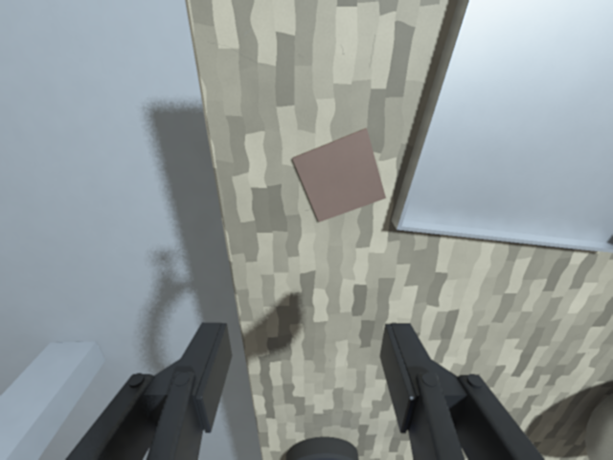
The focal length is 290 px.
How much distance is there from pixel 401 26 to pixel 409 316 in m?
0.21

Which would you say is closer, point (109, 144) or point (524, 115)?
point (524, 115)

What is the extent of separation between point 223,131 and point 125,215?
114.6 centimetres

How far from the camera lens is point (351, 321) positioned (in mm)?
248

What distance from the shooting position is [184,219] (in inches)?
44.41

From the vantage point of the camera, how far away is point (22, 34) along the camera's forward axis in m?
0.83

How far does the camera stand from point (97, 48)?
0.85 metres

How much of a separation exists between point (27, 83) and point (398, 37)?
123.4cm

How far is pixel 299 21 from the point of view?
146 millimetres

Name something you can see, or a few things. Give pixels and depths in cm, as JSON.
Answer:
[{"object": "tile", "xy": [341, 175], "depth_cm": 18.3}, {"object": "tray", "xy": [518, 127], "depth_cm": 17.1}]

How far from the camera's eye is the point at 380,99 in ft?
0.54

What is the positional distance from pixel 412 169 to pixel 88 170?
1212 mm

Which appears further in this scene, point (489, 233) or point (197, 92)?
point (197, 92)

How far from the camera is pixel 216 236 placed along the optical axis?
1.17m

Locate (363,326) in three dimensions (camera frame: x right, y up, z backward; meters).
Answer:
(0.050, -0.084, -0.251)

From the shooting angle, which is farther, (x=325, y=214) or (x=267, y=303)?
(x=267, y=303)

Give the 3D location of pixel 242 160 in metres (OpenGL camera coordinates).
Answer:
(-0.040, 0.044, -0.180)

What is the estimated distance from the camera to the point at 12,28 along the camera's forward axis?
825 millimetres
